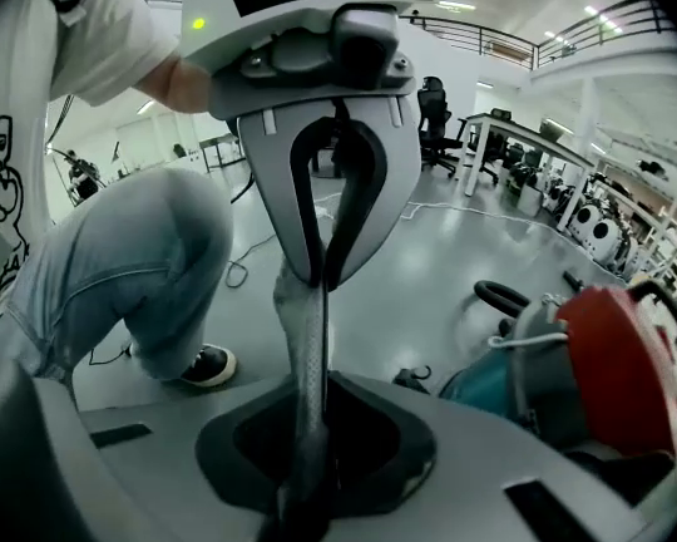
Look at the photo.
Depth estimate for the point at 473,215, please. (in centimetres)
Roughly 119.6 cm.
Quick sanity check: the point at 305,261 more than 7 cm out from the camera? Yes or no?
Yes
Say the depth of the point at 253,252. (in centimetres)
I'd say 81.8 cm.
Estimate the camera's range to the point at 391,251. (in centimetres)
About 82.2 cm from the camera.
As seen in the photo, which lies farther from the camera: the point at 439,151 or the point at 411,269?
The point at 439,151 sits farther back.
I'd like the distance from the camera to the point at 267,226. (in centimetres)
Somewhere near 99.8 cm.
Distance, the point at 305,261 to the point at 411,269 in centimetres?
70.2 cm
